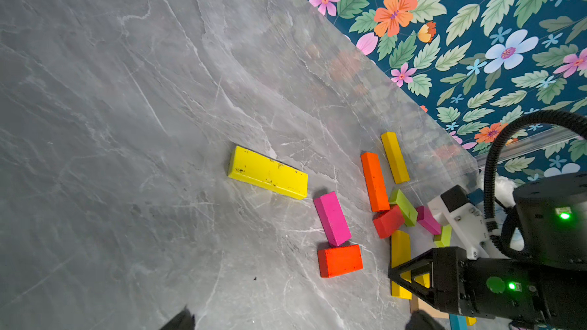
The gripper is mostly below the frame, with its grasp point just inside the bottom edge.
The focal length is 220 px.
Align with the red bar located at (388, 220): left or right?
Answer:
Right.
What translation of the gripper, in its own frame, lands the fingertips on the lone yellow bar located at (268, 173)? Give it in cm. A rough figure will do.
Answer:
Left 4 cm / up 0 cm / forward 16 cm.
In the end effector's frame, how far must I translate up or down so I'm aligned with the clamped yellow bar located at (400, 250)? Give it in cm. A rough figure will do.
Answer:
Down 13 cm.
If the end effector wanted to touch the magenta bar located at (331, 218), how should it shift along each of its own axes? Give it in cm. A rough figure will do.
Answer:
Right 3 cm / down 6 cm / forward 17 cm.
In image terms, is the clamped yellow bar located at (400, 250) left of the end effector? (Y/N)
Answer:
N.
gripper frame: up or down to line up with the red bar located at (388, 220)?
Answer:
Down.
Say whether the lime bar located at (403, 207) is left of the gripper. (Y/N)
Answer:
N.
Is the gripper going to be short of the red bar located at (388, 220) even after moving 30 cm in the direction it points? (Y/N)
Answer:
N.
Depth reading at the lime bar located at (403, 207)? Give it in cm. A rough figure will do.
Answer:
Approx. 37 cm.
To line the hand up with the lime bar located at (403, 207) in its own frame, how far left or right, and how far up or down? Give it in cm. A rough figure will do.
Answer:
Right 16 cm / down 10 cm.
